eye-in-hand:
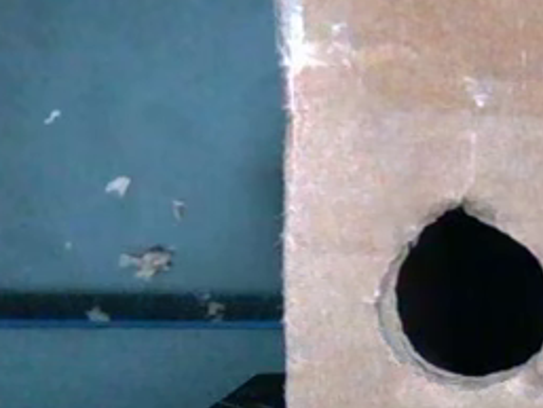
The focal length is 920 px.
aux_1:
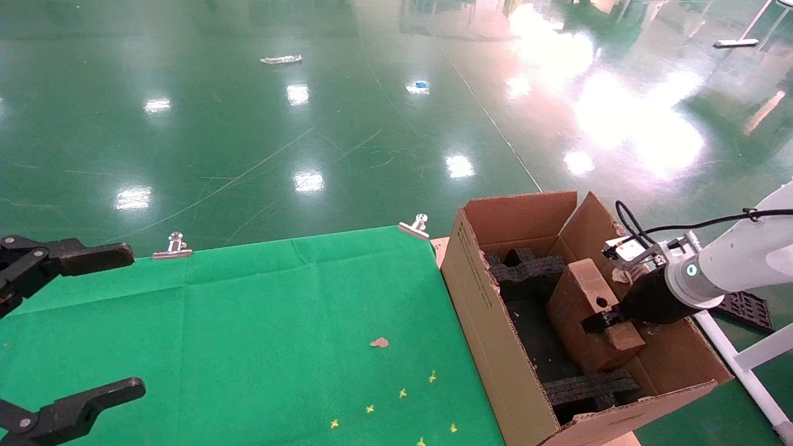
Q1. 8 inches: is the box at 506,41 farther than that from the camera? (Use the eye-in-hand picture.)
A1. Nope.

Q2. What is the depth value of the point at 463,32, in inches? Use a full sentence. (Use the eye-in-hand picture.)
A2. The distance between the camera and the point at 463,32 comes out to 4 inches.

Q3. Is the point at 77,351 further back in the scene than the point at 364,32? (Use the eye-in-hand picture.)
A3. Yep.

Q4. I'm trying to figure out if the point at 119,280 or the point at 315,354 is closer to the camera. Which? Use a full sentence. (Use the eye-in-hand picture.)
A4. In the depth comparison of the point at 119,280 and the point at 315,354, the closer one is the point at 315,354.

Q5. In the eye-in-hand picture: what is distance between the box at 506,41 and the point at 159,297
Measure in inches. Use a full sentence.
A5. Taking depth into account, the box at 506,41 and the point at 159,297 are 6 inches apart.

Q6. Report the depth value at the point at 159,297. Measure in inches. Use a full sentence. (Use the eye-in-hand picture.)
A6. The camera is separated from the point at 159,297 by 10 inches.

